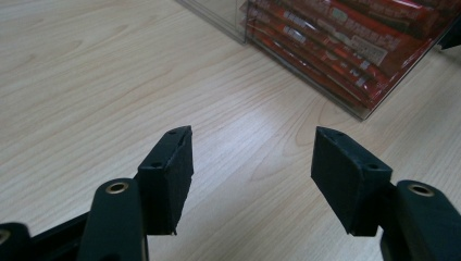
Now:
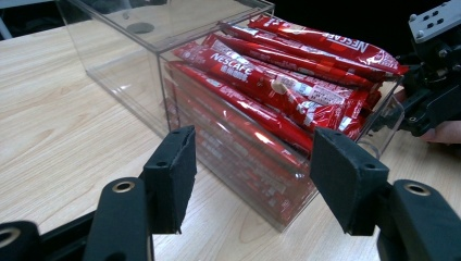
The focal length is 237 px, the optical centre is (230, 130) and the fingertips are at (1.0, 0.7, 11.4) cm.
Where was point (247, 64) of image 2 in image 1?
out of view
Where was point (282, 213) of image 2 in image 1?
[371, 93]
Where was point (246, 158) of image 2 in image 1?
[342, 26]
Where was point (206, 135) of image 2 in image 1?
[290, 16]
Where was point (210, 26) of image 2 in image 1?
out of view
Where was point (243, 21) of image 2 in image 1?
out of view
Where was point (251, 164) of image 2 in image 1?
[345, 35]
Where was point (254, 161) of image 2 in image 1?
[353, 27]
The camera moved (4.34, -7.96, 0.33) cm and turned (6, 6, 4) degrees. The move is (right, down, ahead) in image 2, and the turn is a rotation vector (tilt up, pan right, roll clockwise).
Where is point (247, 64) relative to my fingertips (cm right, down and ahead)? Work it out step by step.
Same point in image 1: out of view, so can't triangulate
Depth by eye ≈ 19.3 cm
Right of the camera = (x − centre x) × depth / focal length = (247 − 230) × 19.3 / 237 = 1.4 cm
Down from the camera = (y − centre y) × depth / focal length = (64 − 130) × 19.3 / 237 = -5.4 cm
From the fingertips = (right, down, depth) − fingertips = (1.4, -5.4, 19.3) − (1.0, 0.7, 11.4) = (0.4, -6.1, 7.9) cm
Is that point where the fingertips would close? no
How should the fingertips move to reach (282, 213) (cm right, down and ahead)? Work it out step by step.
Same point in image 1: (371, 93)
Lens distortion: small
Corrected for the turn = (371, 93) rotated by (-6, -6, -4) degrees = (336, 111)
Parallax in y = 111 − 213 = -102 px
Pixels from centre = 111 − 130 = -19 px
Depth = (focal length × move down − pixels from centre × move ahead) / parallax = (237 × (-7.96) − (-19) × 0.33) / (-102) = (-1886.52 − (-6.27)) / (-102) = -1880.25 / (-102) = 18.4 cm
Right of the camera = (x − centre x) × depth / focal length = (282 − 230) × 18.4 / 237 = 4.0 cm
Down from the camera = (y − centre y) × depth / focal length = (213 − 130) × 18.4 / 237 = 6.4 cm
From the fingertips = (right, down, depth) − fingertips = (4.0, 6.4, 18.4) − (1.0, 0.7, 11.4) = (3.0, 5.7, 7.0) cm
Is that point where the fingertips would close? no
